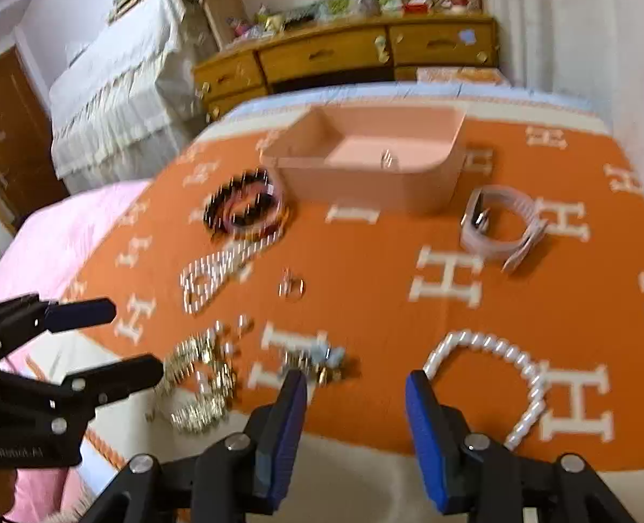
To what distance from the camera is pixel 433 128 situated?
313mm

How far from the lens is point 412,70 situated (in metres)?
0.96

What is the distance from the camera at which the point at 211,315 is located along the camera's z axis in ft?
0.81

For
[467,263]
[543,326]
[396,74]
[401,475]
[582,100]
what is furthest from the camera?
[396,74]

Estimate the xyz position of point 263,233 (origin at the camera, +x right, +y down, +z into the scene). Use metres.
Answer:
(-0.051, -0.025, 0.286)

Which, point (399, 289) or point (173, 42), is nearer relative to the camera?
point (399, 289)

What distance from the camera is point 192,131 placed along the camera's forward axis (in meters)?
1.41

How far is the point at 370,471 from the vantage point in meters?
0.14

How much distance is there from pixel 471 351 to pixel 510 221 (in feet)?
0.39

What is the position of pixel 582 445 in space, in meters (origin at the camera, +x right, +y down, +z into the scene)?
(0.133, 0.092, 0.109)

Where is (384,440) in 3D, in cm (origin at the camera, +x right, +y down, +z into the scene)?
(3.1, 9.2, 15.0)

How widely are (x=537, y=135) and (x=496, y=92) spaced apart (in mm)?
158

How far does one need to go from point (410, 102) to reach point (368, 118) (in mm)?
131

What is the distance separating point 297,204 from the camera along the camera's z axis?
1.023 ft

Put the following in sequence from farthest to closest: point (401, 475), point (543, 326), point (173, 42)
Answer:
point (173, 42) → point (543, 326) → point (401, 475)

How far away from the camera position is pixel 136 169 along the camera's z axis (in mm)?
1582

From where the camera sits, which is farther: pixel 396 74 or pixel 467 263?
pixel 396 74

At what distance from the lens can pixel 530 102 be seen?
363 mm

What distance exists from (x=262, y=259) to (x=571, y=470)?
25.3 cm

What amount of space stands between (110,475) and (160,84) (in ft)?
4.97

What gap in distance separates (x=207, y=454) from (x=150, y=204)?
1.471 ft

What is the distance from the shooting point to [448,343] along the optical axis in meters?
0.17

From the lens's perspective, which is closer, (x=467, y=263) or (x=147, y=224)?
(x=467, y=263)
